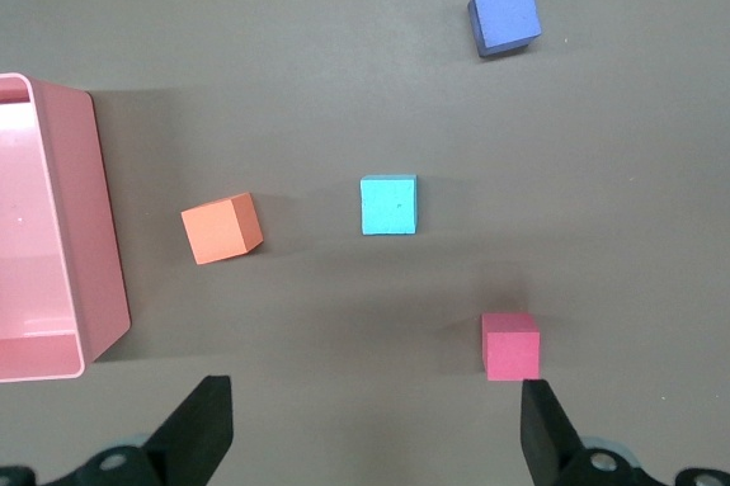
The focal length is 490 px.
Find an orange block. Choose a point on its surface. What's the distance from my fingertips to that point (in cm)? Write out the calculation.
Where the fingertips would meet: at (379, 389), depth ~ 16.4 cm
Orange block: at (224, 230), depth ~ 53.8 cm
Forward = object depth - fingertip depth = 53.8 - 16.4 = 37.4 cm
Right of the fingertips ~ -19.4 cm
Down from the fingertips ~ -3.3 cm
Total distance = sqrt(forward**2 + right**2 + down**2) = sqrt(37.4**2 + (-19.4)**2 + (-3.3)**2) = 42.3 cm
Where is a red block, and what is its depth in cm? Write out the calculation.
Location: (512, 338)
Edge pixels: (511, 314), (511, 380)
Size in the image = 380 - 314 = 66 px
Real size ~ 7.5 cm
Distance from the camera = focal length * real size / size in the image = 490 * 7.5 / 66 = 55.7 cm
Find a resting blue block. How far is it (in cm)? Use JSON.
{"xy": [503, 14], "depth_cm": 50.2}
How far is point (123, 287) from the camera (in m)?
0.612
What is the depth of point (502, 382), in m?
0.622
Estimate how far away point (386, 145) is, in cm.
58.1
